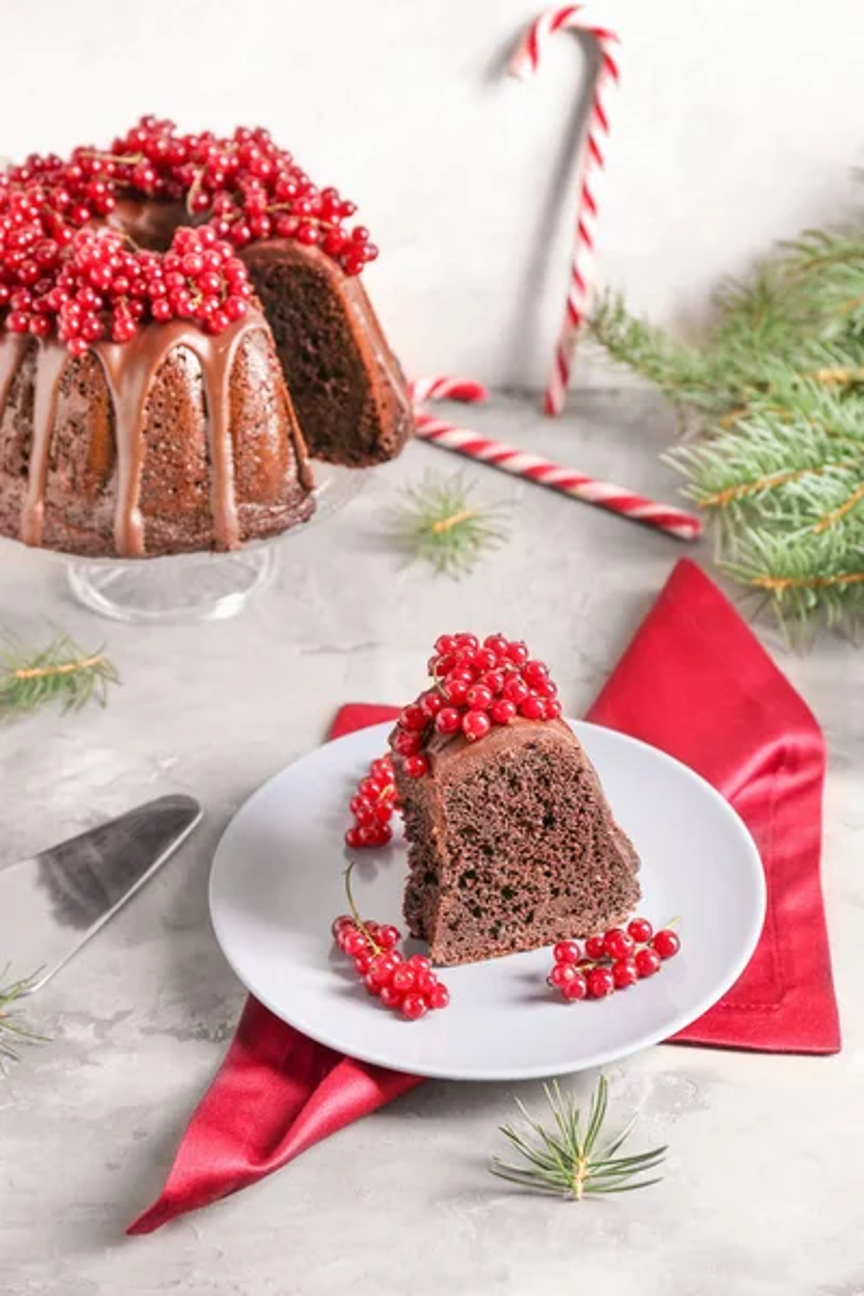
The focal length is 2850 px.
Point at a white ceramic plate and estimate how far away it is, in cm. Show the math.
Location: (495, 992)
Opposite edges: (214, 923), (759, 923)
Span in the image = 759 - 214 = 545 px
Actual span ≈ 18.5 cm
Distance = focal length × actual span / span in the image = 2850 × 18.5 / 545 = 96.7 cm
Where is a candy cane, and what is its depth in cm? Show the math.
Location: (536, 463)
Opposite edges: (411, 392), (696, 538)
Span in the image = √((696 - 411)² + (538 - 392)²) = 320 px
Actual span ≈ 14.5 cm
Distance = focal length × actual span / span in the image = 2850 × 14.5 / 320 = 129.1 cm
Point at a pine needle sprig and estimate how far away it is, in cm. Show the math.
Location: (575, 1150)
Opposite edges: (508, 1141), (662, 1161)
Span in the image = √((662 - 508)² + (1161 - 1141)²) = 155 px
Actual span ≈ 4.9 cm
Distance = focal length × actual span / span in the image = 2850 × 4.9 / 155 = 90.1 cm
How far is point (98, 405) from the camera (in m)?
1.098
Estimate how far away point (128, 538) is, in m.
1.109
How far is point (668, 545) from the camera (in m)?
1.246
